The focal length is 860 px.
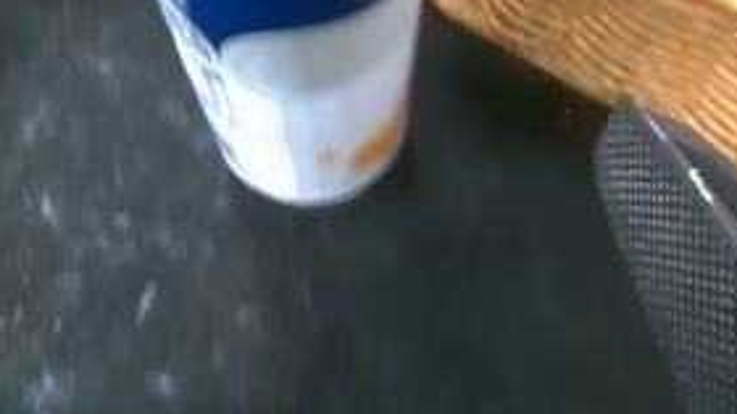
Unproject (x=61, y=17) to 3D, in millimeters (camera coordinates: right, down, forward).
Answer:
(-92, -57, 243)

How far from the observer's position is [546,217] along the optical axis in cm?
22.7

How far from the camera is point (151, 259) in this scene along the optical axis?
0.737 feet

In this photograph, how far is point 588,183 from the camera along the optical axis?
0.754ft

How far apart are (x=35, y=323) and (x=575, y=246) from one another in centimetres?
14.1

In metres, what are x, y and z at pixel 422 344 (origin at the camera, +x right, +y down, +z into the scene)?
(0.012, 0.034, 0.219)

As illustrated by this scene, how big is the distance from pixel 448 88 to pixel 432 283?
53 mm

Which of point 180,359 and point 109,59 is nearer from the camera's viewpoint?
point 180,359

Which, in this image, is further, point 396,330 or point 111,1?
point 111,1

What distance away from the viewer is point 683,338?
0.111 meters

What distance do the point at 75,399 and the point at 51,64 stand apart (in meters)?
0.097

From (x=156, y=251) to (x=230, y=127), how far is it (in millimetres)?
59

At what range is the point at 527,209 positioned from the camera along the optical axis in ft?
0.748

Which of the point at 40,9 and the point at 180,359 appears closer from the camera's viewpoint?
the point at 180,359

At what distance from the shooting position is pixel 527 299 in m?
0.222

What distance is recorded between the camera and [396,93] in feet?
0.597

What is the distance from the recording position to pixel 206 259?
0.737 feet

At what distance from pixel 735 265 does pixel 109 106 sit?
0.590 feet

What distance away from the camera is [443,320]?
0.221 meters

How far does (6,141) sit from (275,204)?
0.081m

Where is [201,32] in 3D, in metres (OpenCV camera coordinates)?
(-0.027, -0.029, 0.137)
